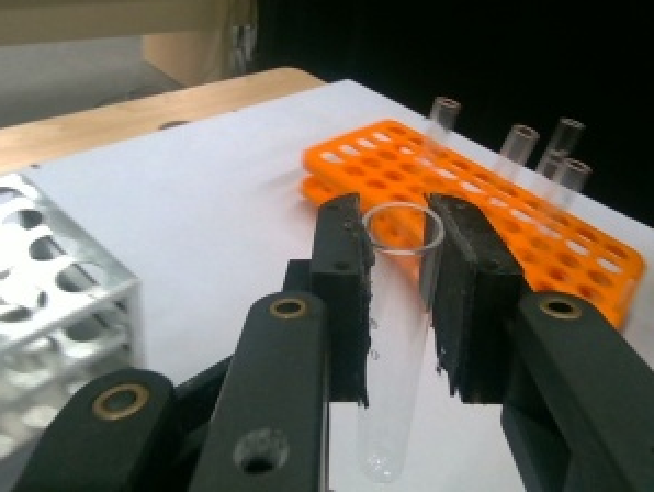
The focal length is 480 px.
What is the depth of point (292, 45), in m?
1.442
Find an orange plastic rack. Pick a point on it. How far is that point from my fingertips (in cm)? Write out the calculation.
Where the fingertips would meet: at (388, 236), depth ≈ 11.2 cm
Orange plastic rack: at (371, 161), depth ≈ 37.9 cm
Forward = object depth - fingertip depth = 37.9 - 11.2 = 26.7 cm
Right of the fingertips ≈ 1.0 cm
Down from the fingertips ≈ -5.5 cm
Straight-line distance = √(forward² + right² + down²) = √(26.7² + 1.0² + (-5.5)²) = 27.3 cm
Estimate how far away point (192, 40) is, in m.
1.871
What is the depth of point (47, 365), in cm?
19.6
